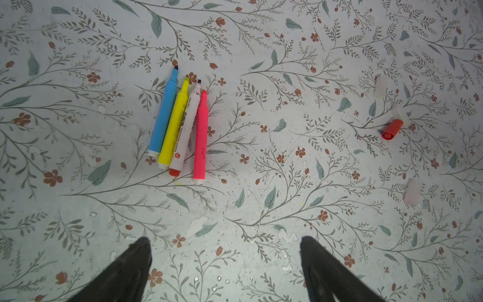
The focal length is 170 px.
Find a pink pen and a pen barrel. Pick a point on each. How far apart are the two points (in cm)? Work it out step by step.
Pink pen: pixel (202, 128), depth ≈ 22.9 cm
Pen barrel: pixel (193, 102), depth ≈ 23.1 cm
Difference in the image plane ≈ 3.5 cm
Depth difference = 23.1 - 22.9 = 0.2 cm
Distance = sqrt(difference in the image plane^2 + depth difference^2) = sqrt(3.5^2 + 0.2^2) = 3.5 cm
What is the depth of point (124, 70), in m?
0.234
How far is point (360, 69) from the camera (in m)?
0.314
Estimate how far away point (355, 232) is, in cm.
26.4
